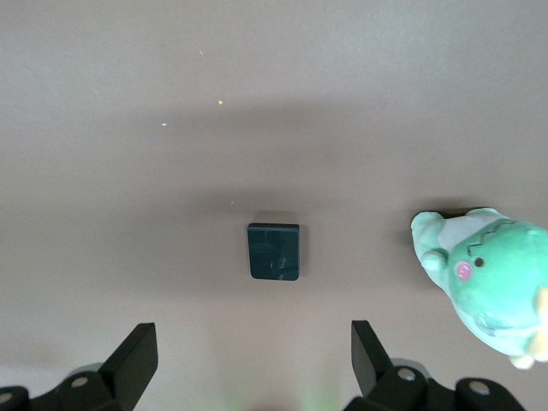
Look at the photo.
How far must you still advance to be level with the green plush dinosaur at pixel (485, 257), in cm?
11.6cm

How much should the hand move in the plane perpendicular to the gripper's axis to point right at the green plush dinosaur at pixel (485, 257), in cm?
right: 19.1cm; up: 0.3cm

